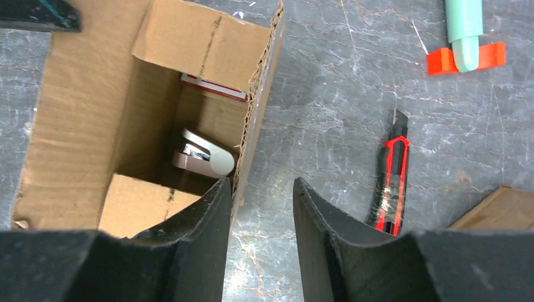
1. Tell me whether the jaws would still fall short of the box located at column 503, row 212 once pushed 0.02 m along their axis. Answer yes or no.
yes
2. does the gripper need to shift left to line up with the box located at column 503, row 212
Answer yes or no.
no
